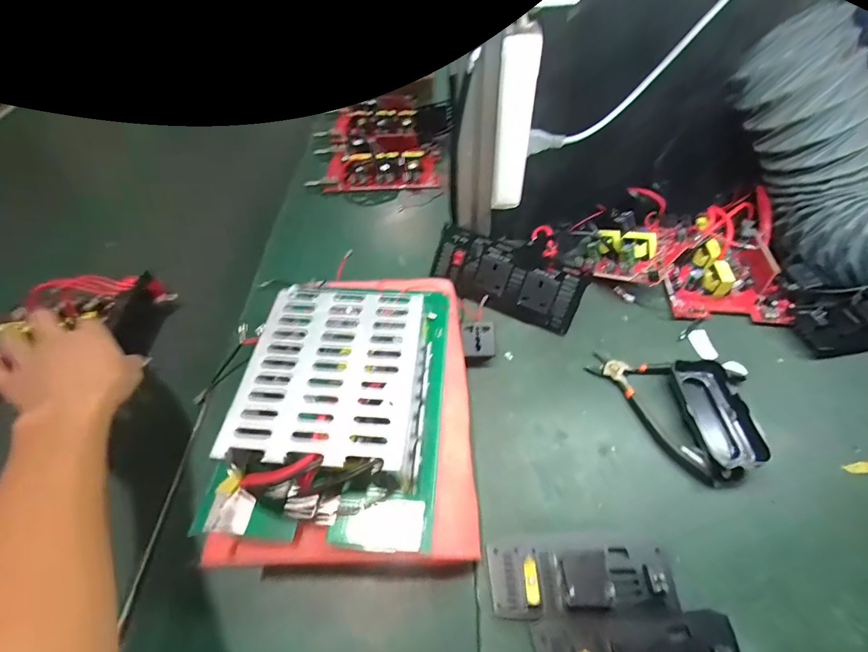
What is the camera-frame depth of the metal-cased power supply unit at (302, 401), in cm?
34.7
